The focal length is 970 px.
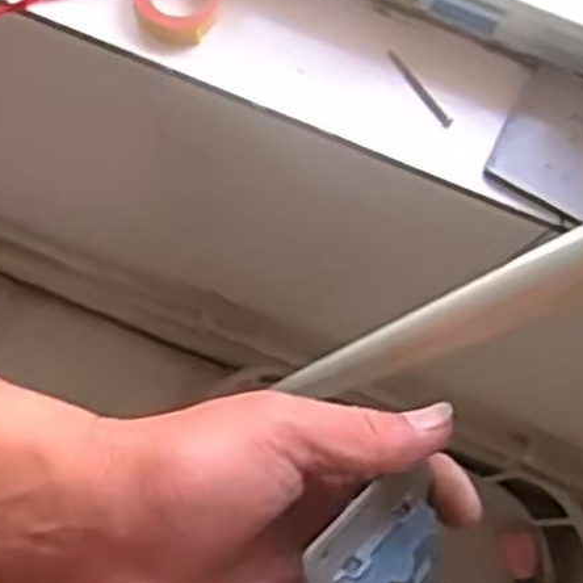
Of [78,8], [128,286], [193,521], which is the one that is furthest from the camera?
[128,286]

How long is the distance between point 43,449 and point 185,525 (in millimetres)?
53

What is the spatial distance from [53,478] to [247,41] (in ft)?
1.263

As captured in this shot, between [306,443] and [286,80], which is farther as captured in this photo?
[286,80]

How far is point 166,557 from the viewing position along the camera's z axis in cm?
31.1

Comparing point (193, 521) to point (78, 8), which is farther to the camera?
point (78, 8)

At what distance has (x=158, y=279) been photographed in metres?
1.113

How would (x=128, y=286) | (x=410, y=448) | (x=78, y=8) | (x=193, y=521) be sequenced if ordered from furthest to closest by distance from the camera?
(x=128, y=286) > (x=78, y=8) > (x=410, y=448) > (x=193, y=521)

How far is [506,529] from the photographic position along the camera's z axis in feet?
4.965

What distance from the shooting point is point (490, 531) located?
151.9 cm

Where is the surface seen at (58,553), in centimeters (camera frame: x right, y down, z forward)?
(-7.6, 8.5, 31.1)

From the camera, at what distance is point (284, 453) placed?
0.318 meters

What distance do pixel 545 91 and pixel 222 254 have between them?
50.7 centimetres

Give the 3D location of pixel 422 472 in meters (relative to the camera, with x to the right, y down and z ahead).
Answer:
(0.049, 0.068, 0.373)

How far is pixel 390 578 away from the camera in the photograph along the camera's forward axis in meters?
0.334

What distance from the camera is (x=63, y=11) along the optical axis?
0.613 m

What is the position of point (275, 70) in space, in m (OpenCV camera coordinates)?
(-0.011, -0.143, 0.621)

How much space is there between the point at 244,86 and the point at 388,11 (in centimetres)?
11.4

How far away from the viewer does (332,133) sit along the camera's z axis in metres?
0.625

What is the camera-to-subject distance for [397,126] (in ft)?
2.065

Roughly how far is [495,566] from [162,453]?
1.302m

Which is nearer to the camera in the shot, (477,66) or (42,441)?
(42,441)

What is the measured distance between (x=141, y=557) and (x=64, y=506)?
30 mm
